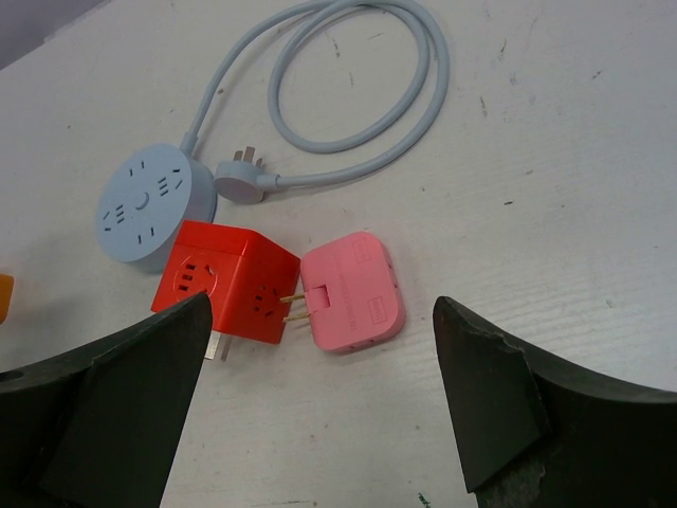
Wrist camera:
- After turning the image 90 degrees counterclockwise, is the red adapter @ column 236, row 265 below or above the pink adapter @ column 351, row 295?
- Below.
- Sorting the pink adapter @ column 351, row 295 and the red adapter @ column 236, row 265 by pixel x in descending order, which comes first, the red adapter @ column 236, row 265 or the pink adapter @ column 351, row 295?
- The pink adapter.
